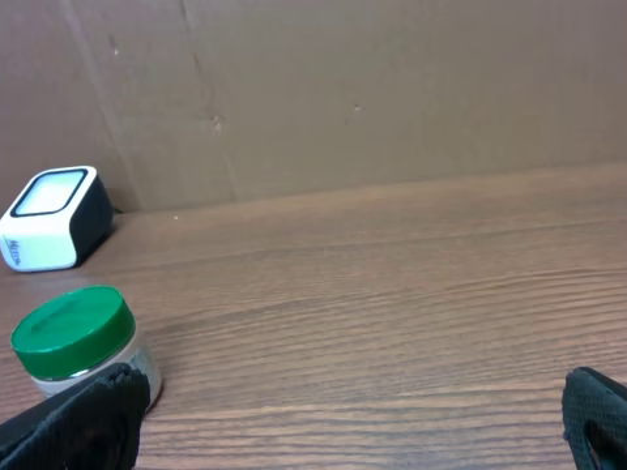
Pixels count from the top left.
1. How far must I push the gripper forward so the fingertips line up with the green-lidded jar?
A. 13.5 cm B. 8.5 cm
A
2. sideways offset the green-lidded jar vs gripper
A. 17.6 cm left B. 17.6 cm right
A
